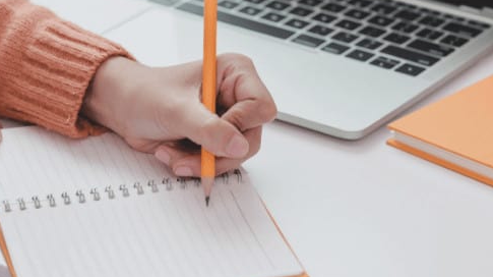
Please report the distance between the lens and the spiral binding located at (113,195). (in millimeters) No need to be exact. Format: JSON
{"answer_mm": 840}
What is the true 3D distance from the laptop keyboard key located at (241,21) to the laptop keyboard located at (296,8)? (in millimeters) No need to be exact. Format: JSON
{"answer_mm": 45}
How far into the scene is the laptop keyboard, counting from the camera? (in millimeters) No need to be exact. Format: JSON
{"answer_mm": 1084}
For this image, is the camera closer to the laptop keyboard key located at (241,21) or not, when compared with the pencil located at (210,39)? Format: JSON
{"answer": false}
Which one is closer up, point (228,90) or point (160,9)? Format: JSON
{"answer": "point (228,90)"}
